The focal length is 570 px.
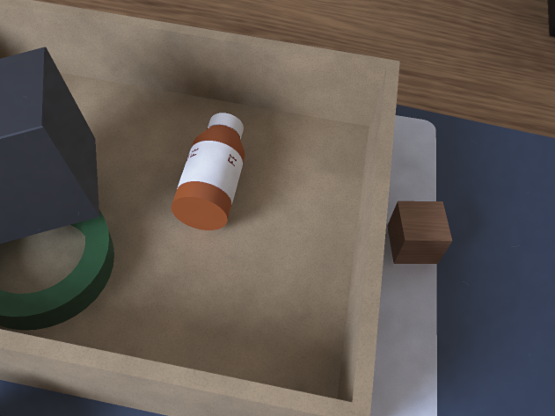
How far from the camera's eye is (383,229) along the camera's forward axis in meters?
0.39

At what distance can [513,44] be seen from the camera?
1640 mm

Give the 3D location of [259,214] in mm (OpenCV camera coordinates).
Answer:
(-15, 5, 473)

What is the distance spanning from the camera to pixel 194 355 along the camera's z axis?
0.40 m

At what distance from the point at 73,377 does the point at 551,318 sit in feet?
1.14

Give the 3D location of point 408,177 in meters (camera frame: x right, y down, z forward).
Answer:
(0.116, -0.027, 0.510)

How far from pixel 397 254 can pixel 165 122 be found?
23.8cm

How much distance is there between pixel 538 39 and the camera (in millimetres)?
1660

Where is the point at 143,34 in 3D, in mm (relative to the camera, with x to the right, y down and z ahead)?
(-116, -150, 494)

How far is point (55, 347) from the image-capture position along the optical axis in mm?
325

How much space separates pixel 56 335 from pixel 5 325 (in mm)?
36

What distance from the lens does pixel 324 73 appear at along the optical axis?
49.4 cm

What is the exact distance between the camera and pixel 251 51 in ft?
1.60

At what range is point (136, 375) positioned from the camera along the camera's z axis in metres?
0.32

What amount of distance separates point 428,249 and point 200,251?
0.18 meters

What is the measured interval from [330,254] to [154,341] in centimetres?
15.1

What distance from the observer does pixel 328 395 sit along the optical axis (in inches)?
15.49
